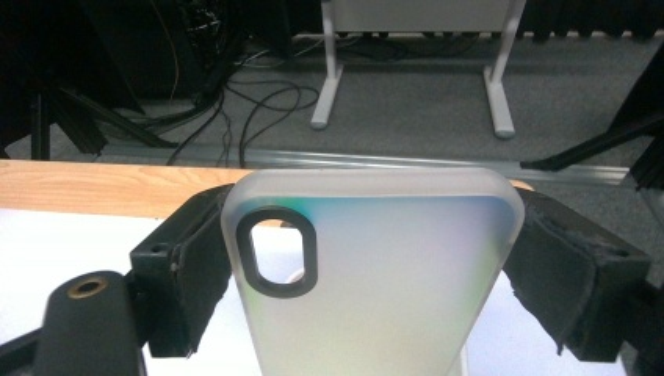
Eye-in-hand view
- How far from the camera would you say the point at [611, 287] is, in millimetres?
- 63 mm.
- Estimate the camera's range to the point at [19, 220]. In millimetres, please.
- 366 mm.
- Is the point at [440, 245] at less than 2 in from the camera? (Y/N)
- N.
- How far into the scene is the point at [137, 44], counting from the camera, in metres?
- 1.260 m.
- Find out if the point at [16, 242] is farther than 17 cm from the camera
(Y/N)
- Y.
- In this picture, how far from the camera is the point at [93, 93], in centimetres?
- 128.9 cm.
